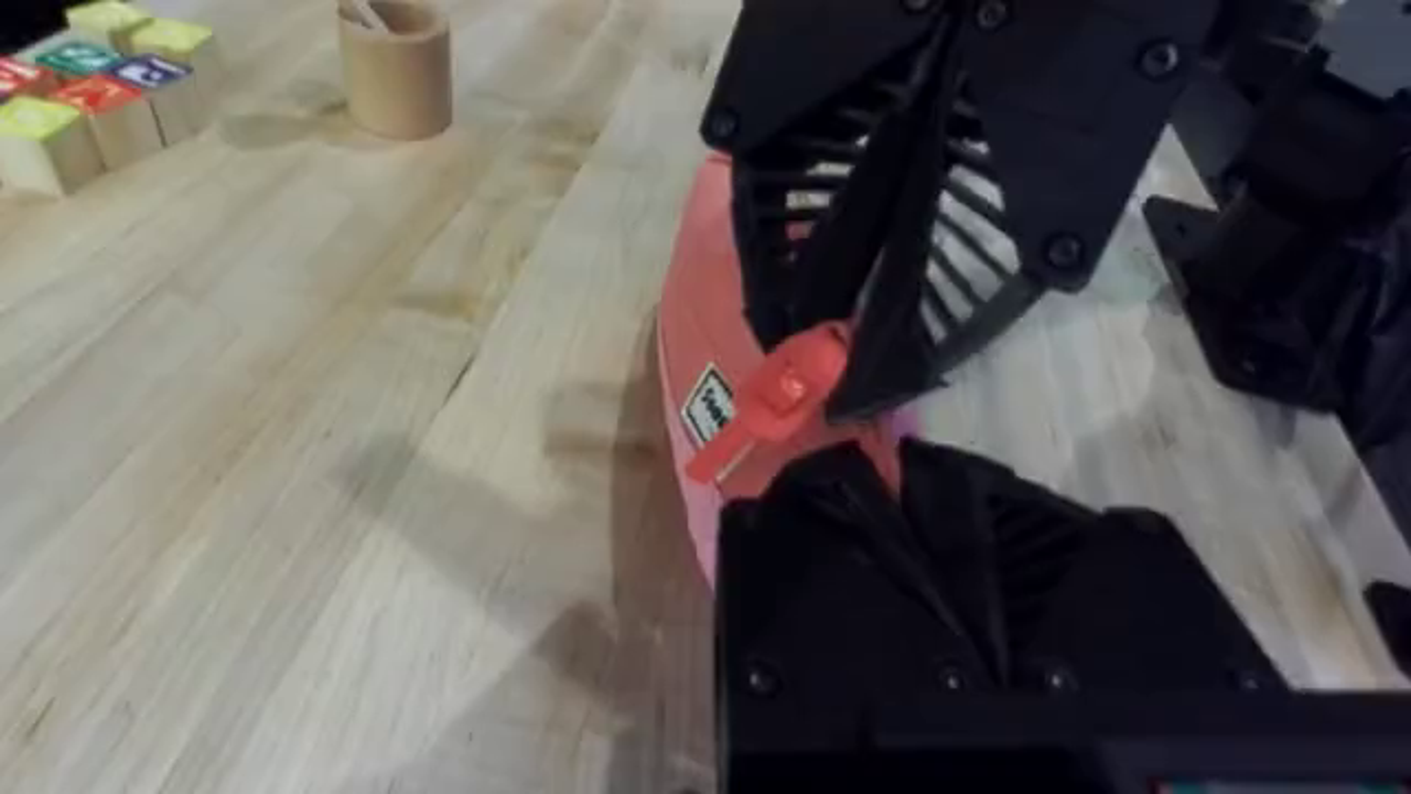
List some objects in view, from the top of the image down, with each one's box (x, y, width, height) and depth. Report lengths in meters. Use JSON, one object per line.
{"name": "wooden cup", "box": [340, 0, 112, 141], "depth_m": 0.437}
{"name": "wooden letter block", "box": [132, 18, 93, 90], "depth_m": 0.431}
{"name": "wooden letter block", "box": [35, 40, 86, 44], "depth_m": 0.401}
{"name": "wooden letter block", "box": [110, 55, 97, 91], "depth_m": 0.416}
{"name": "wooden letter block", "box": [51, 75, 112, 95], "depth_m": 0.389}
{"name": "wooden letter block", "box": [0, 97, 104, 99], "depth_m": 0.358}

